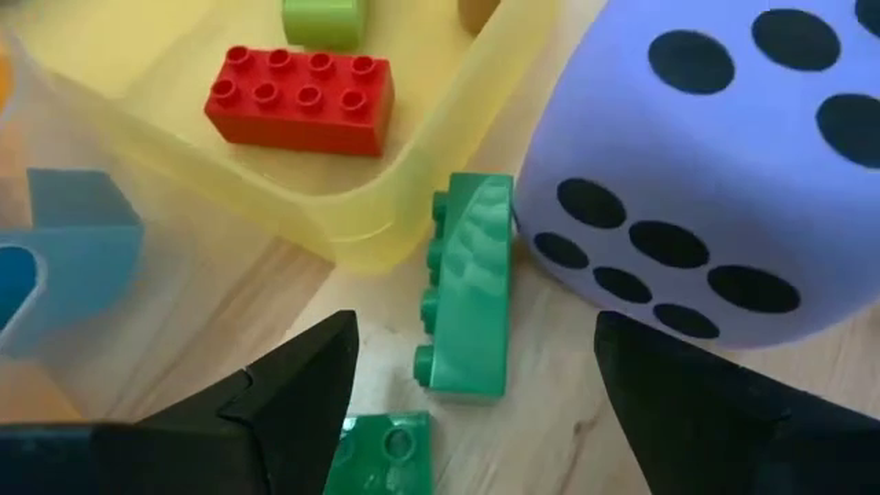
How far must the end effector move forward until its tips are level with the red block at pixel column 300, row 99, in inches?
Roughly 2.8 in
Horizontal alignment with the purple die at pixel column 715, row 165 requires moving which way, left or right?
Right
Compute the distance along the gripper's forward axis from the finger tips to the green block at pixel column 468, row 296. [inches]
Roughly 0.5 in
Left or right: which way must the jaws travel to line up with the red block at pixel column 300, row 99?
Left
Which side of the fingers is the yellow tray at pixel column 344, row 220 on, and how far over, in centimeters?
Left by 3.3 cm
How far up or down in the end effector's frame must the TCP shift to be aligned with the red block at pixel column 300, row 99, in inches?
Up by 2.1 in
